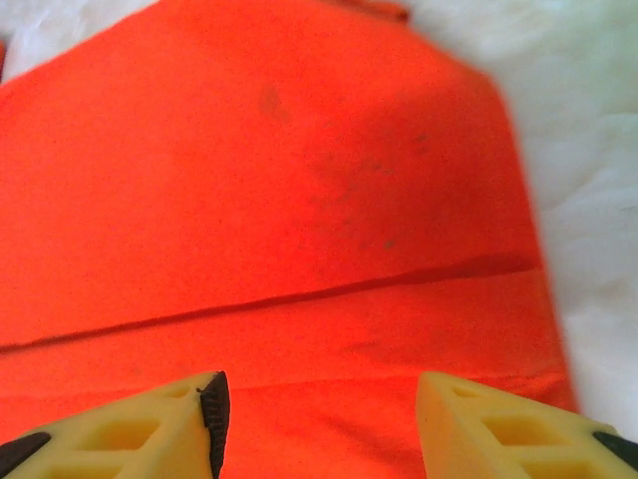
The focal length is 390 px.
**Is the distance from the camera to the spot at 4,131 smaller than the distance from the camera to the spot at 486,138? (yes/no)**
No

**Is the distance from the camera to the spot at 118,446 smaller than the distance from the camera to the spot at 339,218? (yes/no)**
Yes

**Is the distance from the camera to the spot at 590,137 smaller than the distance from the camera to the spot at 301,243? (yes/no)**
Yes

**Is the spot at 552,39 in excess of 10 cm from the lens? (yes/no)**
Yes

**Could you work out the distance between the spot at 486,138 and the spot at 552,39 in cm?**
4.9

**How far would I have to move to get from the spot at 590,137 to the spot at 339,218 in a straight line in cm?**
10.6

